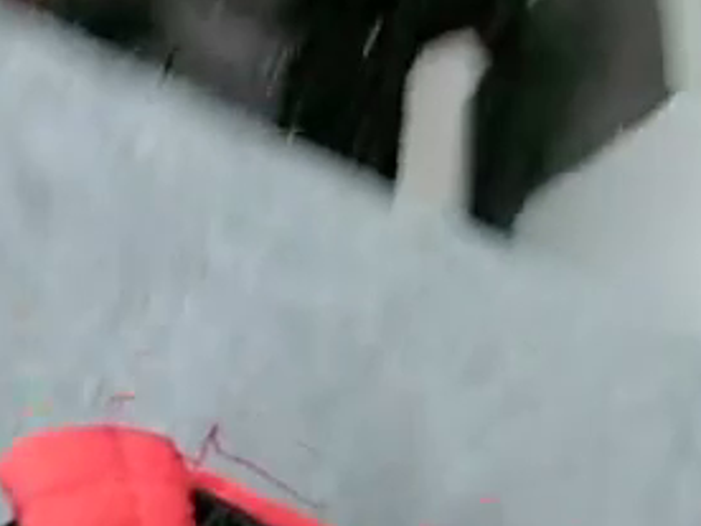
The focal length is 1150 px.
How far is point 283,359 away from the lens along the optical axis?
45.3cm

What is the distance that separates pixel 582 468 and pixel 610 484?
0.044 ft

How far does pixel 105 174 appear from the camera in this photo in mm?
466

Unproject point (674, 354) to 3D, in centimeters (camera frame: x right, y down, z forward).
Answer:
(14.4, 4.2, 54.6)

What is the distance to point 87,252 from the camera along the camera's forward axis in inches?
17.38

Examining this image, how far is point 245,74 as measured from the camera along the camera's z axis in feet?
4.59

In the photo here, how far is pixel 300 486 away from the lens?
0.43 m

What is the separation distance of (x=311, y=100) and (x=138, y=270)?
3.232 feet

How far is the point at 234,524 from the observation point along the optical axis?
12.0 centimetres

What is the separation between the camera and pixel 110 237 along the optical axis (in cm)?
45.0

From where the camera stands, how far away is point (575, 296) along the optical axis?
538 millimetres

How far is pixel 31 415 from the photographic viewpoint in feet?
1.30

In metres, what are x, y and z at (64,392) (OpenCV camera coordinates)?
(-0.102, 0.047, 0.406)

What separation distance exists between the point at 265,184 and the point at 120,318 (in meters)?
0.10

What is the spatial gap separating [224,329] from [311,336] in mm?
37

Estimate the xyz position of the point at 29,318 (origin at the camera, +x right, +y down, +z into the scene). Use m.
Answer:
(-0.118, 0.020, 0.416)
